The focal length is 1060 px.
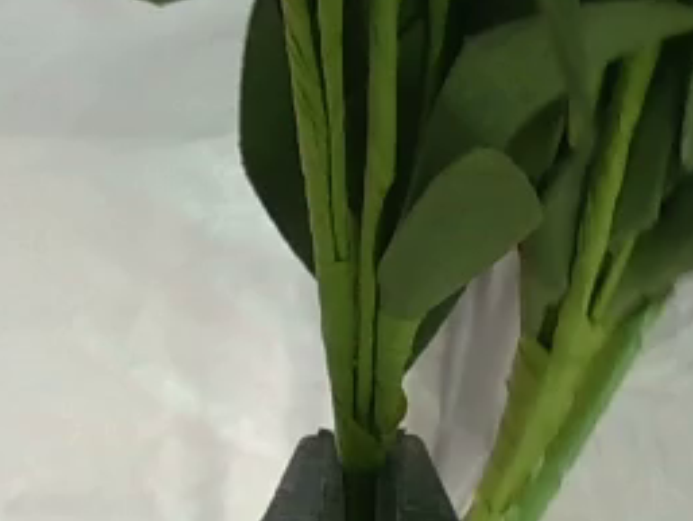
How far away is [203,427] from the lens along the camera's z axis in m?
0.189

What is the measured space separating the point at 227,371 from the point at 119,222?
3.2 cm

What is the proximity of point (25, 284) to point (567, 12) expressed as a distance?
0.109m

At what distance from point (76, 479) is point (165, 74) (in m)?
0.082

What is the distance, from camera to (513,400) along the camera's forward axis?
146 mm

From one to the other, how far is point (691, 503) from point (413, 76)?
0.110 meters

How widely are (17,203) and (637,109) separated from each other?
10.2 cm

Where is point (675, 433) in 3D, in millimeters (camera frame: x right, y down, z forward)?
(57, 30, 180)

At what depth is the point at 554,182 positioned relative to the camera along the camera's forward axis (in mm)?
121

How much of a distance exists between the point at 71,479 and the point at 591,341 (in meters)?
0.109

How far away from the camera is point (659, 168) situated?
4.64 inches

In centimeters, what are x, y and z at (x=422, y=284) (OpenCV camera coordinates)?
(0.8, 0.3, 11.6)

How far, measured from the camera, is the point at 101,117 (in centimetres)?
16.4

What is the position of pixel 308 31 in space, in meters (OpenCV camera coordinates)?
(-0.004, -0.024, 0.113)

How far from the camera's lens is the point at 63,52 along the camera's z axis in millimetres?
160

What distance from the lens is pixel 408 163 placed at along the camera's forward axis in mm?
116

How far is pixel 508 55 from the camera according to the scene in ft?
0.360

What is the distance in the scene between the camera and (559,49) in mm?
108
